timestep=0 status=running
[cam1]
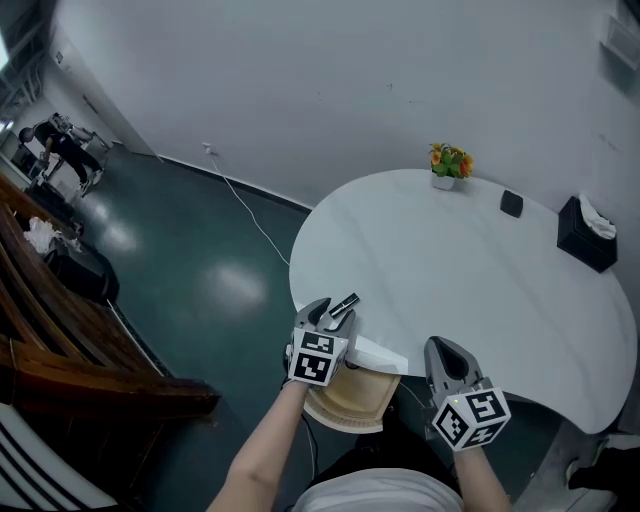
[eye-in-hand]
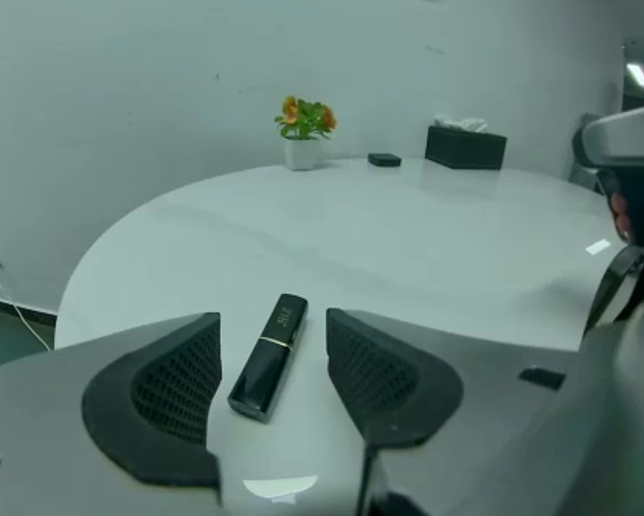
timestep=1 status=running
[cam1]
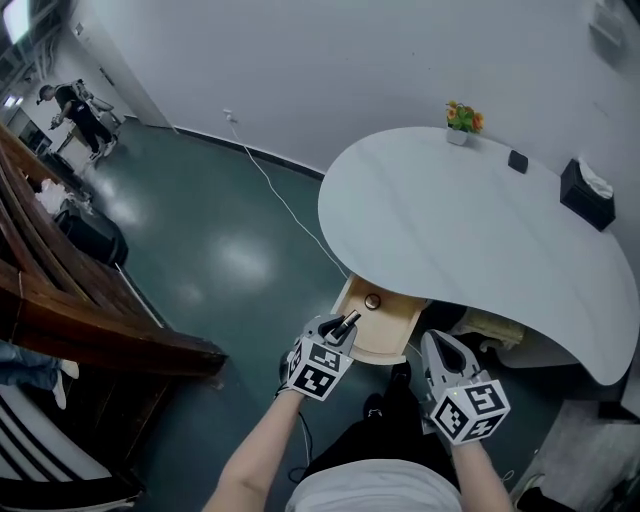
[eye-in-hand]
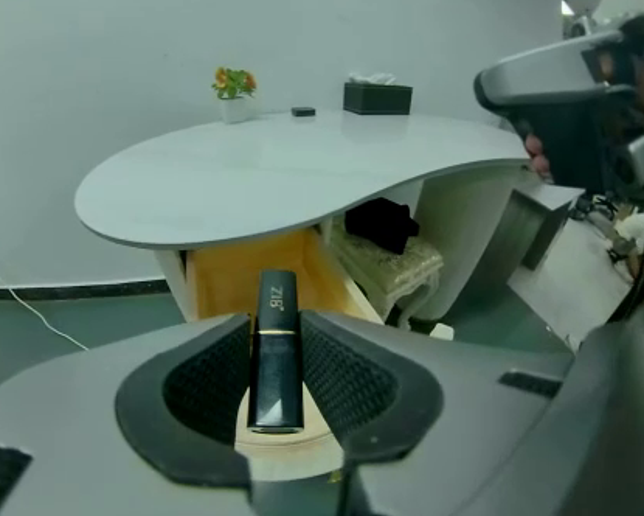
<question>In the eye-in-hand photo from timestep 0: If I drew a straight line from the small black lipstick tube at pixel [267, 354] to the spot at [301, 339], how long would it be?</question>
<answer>3.6 centimeters</answer>
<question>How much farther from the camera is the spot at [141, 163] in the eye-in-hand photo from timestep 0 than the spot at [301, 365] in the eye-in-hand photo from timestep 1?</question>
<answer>35.7 centimeters</answer>
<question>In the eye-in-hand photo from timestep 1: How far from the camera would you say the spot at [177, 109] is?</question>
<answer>53.2 centimeters</answer>
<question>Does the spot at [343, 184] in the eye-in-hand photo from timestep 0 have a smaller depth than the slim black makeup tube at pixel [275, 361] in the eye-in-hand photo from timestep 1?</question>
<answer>No</answer>
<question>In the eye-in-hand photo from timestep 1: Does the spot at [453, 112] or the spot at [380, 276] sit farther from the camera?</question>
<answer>The spot at [453, 112]</answer>
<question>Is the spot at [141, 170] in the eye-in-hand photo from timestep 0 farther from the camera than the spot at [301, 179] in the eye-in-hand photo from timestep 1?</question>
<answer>Yes</answer>
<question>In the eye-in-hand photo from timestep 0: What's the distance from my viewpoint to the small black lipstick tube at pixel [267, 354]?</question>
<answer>12.5 centimeters</answer>
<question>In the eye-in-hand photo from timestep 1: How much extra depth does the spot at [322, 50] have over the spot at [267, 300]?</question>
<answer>44.8 centimeters</answer>
